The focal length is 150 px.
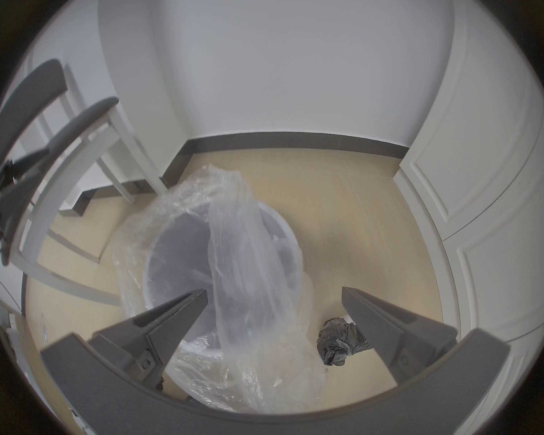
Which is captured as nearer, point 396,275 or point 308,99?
point 396,275

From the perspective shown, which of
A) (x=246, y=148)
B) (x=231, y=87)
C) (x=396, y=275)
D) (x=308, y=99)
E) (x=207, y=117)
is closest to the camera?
(x=396, y=275)

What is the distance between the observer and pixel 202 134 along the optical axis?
0.633 m

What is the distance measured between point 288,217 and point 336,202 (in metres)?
0.201

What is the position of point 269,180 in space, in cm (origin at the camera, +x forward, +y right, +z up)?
(59.2, -1.1, 15.3)

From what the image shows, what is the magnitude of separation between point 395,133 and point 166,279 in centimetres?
110.0

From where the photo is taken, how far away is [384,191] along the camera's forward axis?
22.32 inches

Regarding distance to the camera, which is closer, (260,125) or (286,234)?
(286,234)

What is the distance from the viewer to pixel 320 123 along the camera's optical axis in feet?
1.987

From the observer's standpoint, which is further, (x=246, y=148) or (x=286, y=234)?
(x=246, y=148)

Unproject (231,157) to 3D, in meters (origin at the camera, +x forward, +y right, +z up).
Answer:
(0.691, -0.205, 0.307)

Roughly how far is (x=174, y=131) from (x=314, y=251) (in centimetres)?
76.8

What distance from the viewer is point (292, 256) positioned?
182 millimetres

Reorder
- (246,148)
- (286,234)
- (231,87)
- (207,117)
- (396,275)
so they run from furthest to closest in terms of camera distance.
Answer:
1. (246,148)
2. (207,117)
3. (231,87)
4. (396,275)
5. (286,234)

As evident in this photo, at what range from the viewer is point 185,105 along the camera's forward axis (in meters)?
0.494

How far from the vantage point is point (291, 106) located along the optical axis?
54.3 cm

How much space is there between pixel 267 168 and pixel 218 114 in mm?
346

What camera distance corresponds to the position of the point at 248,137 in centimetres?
66.7

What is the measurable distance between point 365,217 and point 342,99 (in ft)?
1.702

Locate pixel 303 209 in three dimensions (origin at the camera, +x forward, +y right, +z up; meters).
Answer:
(0.512, 0.111, 0.028)

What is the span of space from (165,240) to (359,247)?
517mm

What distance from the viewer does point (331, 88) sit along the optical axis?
0.458 metres

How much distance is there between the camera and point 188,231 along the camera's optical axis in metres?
0.240
